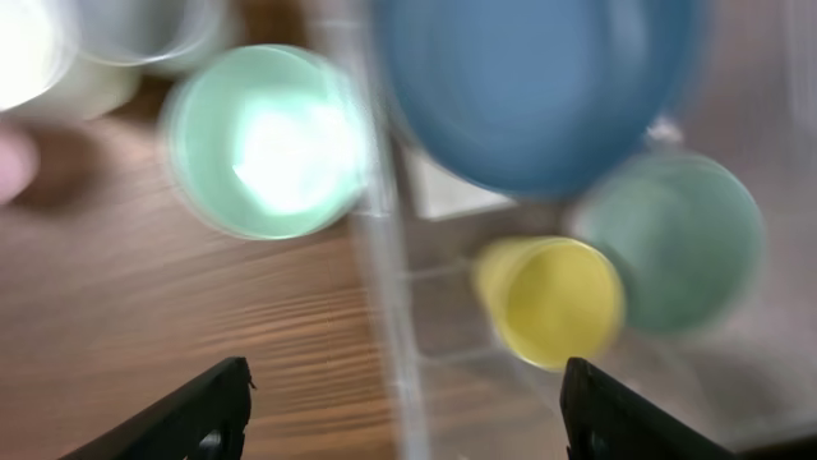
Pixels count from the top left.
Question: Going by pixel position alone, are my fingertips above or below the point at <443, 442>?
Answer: above

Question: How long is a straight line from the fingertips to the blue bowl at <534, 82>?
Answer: 27.9 cm

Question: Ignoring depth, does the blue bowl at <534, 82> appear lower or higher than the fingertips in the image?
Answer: higher

